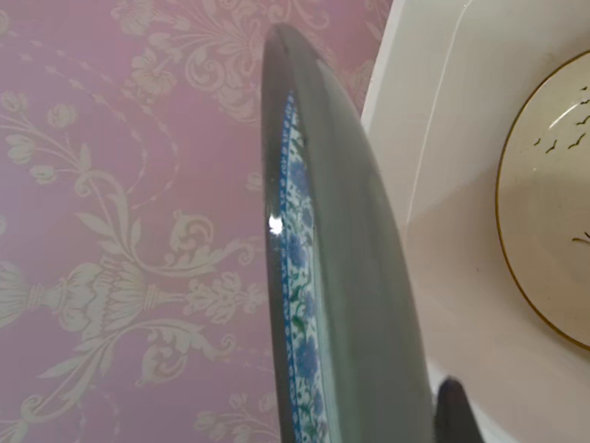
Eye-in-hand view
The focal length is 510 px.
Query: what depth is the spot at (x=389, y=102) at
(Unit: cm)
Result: Depth: 34.4 cm.
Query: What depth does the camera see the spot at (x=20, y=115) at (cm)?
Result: I'd estimate 54.2 cm.
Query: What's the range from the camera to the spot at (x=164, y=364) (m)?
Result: Approximately 0.648 m.
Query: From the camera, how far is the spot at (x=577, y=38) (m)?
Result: I'd estimate 0.328 m.
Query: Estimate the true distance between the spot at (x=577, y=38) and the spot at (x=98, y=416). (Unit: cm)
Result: Close to 58.5 cm.
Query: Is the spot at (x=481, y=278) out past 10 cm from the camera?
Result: yes
